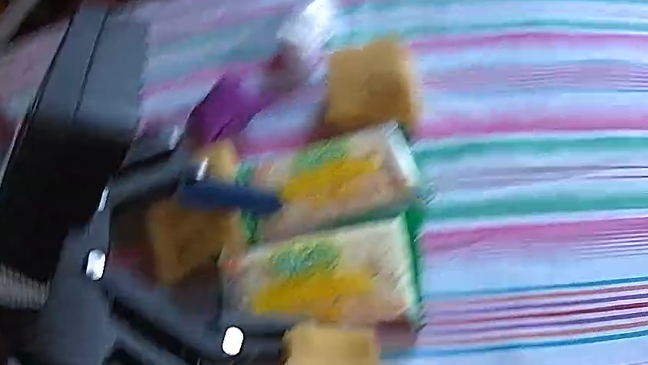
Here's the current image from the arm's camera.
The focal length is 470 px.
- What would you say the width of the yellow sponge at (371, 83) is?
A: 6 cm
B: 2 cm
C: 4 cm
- A
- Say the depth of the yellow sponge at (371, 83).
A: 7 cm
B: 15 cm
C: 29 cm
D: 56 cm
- C
